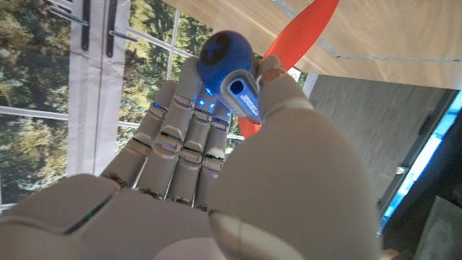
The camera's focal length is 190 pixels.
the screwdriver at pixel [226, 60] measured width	3.0 centimetres
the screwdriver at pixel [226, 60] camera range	10.1 centimetres
